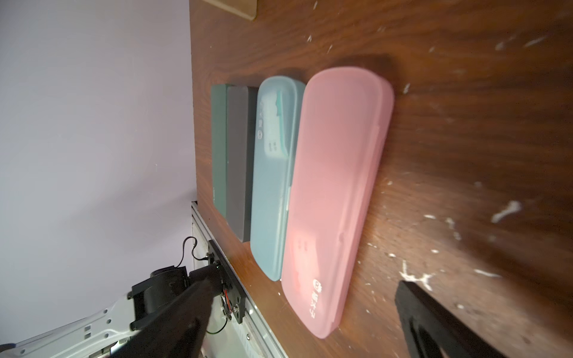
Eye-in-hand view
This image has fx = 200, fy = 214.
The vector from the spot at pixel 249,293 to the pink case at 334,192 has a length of 28.0 centimetres.
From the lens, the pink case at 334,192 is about 15.7 centimetres away.
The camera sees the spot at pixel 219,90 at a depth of 30.3 centimetres.
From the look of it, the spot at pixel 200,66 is 44.8 centimetres from the camera.
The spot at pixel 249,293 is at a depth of 34.6 centimetres.
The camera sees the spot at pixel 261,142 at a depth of 23.7 centimetres.
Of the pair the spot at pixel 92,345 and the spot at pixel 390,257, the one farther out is the spot at pixel 92,345.
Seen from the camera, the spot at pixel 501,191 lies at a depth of 9.6 centimetres.
